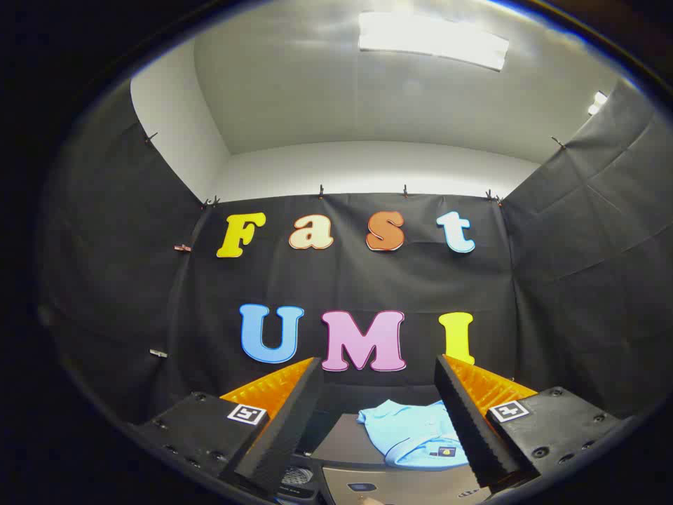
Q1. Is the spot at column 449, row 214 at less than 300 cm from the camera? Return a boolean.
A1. True

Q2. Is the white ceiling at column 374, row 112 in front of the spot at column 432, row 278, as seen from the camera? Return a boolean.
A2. False

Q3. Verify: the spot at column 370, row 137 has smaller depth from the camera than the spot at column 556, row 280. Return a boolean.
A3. False

